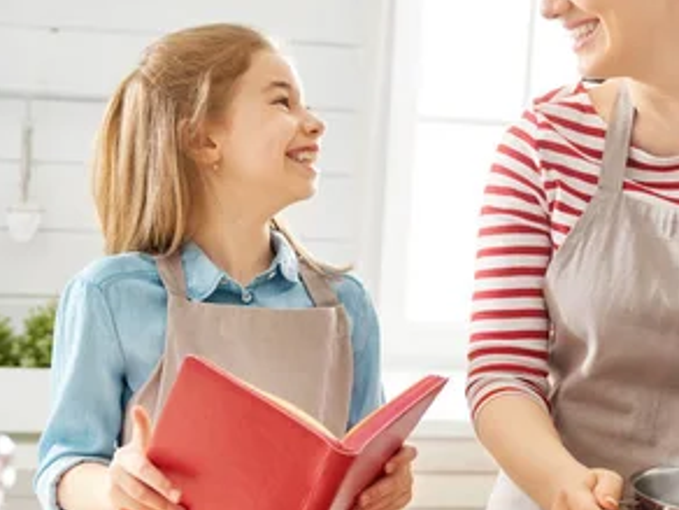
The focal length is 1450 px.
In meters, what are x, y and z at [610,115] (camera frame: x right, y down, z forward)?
(0.33, -0.17, 1.78)

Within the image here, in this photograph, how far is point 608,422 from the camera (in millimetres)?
1712

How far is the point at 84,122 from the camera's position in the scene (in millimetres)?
3118

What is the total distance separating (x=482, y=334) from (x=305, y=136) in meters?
0.36

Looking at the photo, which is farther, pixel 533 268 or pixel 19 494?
pixel 19 494

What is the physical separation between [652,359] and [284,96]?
1.93 feet

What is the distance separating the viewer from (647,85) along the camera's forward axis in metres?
1.75

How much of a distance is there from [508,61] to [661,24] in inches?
68.1

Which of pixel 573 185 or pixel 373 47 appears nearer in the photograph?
pixel 573 185

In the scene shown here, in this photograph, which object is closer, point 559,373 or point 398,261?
point 559,373

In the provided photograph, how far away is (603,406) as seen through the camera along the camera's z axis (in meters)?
1.72

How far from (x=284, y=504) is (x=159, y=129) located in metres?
0.67

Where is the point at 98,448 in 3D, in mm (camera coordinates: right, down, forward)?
(-276, 222, 1700)

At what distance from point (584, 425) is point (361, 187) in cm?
153

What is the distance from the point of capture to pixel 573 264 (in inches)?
67.5

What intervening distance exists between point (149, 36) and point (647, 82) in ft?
5.25

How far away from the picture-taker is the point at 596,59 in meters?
1.69

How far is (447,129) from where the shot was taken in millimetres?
3402

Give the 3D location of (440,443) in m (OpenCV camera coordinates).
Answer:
(0.21, 0.39, 3.00)

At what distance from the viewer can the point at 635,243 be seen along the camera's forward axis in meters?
1.70

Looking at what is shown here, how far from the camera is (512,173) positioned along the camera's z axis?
176 centimetres
